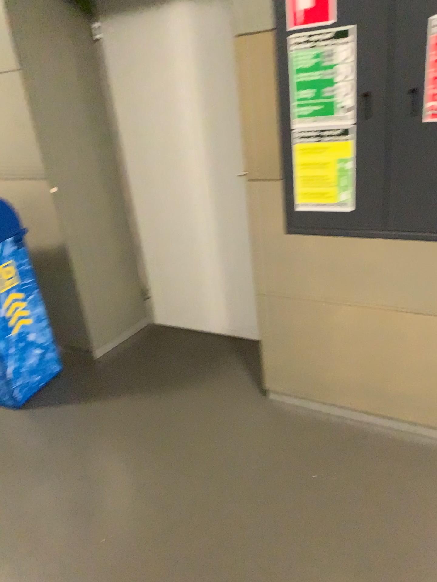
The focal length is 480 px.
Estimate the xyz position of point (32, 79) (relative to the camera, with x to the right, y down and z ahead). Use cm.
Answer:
(-87, -96, 226)

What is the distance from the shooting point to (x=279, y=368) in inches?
88.9

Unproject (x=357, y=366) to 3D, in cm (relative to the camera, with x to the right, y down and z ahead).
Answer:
(59, 34, 204)

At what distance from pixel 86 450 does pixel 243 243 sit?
131 cm

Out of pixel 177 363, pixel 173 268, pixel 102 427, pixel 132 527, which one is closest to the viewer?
pixel 132 527

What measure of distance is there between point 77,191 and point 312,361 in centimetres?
148

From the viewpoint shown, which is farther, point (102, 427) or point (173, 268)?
point (173, 268)

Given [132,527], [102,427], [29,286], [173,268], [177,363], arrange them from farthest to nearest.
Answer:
[173,268] > [177,363] > [29,286] > [102,427] > [132,527]

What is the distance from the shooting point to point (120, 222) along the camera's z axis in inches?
112

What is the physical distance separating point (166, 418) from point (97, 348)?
788 millimetres

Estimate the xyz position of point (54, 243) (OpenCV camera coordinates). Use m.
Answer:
(-0.89, -0.23, 2.63)

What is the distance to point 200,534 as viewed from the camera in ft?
5.59

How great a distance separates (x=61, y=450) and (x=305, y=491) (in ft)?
3.60

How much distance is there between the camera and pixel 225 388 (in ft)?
8.13

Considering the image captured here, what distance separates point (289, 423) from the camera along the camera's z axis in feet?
7.14

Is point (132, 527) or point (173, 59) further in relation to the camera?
point (173, 59)

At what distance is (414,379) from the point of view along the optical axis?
1.93 meters

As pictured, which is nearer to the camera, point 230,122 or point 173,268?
point 230,122

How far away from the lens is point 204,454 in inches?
81.0

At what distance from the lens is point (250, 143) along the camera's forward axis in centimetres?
206

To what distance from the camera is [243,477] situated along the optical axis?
191cm

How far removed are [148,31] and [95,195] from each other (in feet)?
2.87

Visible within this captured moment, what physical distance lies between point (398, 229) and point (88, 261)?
5.50 ft
